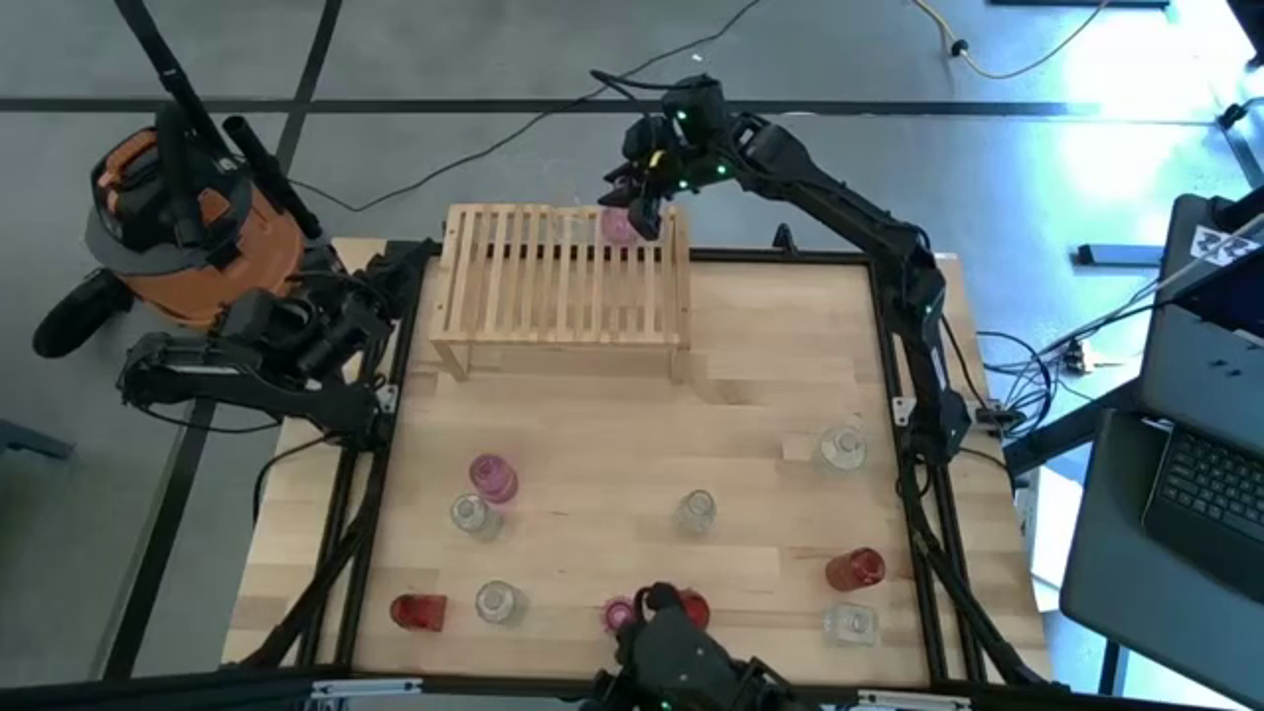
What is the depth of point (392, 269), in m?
0.69
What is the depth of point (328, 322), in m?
0.69
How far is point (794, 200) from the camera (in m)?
0.75
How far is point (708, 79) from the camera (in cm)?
73.3
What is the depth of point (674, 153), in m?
0.81
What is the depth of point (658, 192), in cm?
84.4
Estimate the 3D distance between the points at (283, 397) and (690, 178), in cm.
64.6
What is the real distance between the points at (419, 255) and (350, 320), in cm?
11.2
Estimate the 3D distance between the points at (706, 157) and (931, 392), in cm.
44.9
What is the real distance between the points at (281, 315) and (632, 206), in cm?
42.5
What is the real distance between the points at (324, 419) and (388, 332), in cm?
34.0
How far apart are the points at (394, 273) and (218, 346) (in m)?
0.26
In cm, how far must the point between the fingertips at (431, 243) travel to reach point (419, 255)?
2.0
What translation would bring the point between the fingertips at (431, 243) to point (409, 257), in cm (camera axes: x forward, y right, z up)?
-1.1, -2.0, -1.7
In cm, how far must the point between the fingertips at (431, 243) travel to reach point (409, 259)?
3.0
